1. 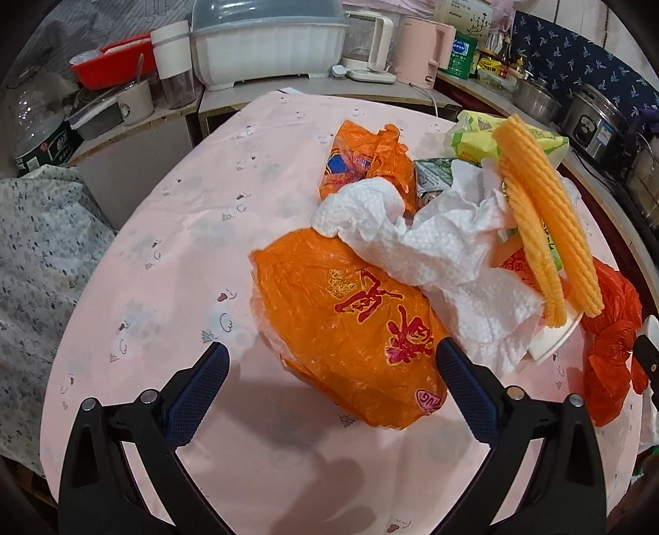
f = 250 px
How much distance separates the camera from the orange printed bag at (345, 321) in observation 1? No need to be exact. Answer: Around 12 centimetres
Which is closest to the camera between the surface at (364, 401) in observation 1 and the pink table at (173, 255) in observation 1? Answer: The surface at (364, 401) in observation 1
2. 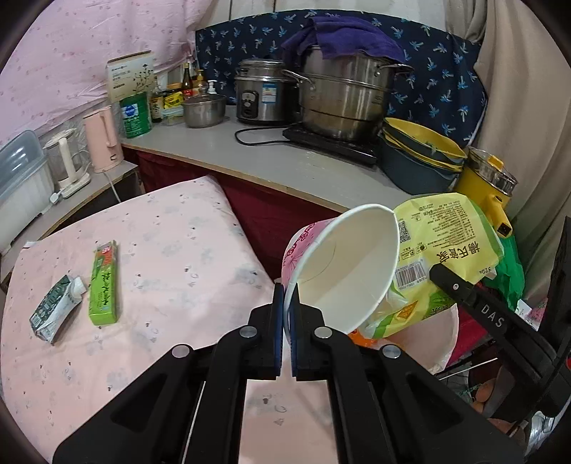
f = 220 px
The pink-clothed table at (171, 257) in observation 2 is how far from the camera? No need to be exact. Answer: Around 32 centimetres
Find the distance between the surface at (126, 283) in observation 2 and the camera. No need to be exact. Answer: Around 27 centimetres
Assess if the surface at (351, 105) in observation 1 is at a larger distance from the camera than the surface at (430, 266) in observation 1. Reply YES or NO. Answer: YES
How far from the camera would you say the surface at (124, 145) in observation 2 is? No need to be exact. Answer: Around 66 centimetres
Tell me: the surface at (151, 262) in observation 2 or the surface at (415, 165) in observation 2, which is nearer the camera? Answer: The surface at (151, 262) in observation 2
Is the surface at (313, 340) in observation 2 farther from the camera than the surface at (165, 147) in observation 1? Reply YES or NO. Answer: NO
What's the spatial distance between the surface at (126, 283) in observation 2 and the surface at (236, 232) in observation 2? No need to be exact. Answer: Around 21 centimetres
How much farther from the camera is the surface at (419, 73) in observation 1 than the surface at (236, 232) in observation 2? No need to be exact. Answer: 19 centimetres
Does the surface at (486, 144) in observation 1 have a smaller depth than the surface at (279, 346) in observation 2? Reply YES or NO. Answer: NO
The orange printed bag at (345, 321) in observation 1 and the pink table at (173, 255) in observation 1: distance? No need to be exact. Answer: Around 15 centimetres
